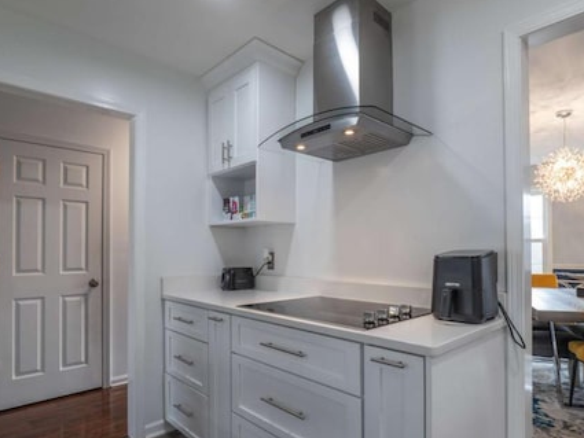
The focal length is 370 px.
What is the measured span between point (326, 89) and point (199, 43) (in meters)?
0.95

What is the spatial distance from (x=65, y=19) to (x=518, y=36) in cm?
223

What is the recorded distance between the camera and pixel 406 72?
6.01ft

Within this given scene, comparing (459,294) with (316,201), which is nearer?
(459,294)

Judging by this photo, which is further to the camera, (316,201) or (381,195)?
(316,201)

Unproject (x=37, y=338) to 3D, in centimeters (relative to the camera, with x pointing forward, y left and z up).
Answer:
(289, 189, -91)

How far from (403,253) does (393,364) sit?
793 millimetres

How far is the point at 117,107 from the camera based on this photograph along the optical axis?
2341 mm

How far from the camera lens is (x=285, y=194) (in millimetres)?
2374

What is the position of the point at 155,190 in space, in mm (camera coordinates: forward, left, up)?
(2453, 858, 177)

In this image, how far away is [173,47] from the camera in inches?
92.3

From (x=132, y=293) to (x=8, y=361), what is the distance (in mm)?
1270

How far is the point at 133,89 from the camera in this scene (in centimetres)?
242

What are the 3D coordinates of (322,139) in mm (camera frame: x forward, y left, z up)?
(1783, -154, 379)

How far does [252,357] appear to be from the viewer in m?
1.65

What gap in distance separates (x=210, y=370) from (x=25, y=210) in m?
2.03

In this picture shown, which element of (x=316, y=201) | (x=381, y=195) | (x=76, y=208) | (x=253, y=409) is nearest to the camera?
(x=253, y=409)

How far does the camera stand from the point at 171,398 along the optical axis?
2.30 m

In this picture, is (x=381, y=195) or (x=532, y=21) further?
(x=381, y=195)

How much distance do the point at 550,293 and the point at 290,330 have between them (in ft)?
9.55

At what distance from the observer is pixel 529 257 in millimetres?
1414

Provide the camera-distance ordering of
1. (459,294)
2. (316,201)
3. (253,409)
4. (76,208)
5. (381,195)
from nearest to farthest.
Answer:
1. (459,294)
2. (253,409)
3. (381,195)
4. (316,201)
5. (76,208)

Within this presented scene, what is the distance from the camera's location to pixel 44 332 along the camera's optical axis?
9.56ft
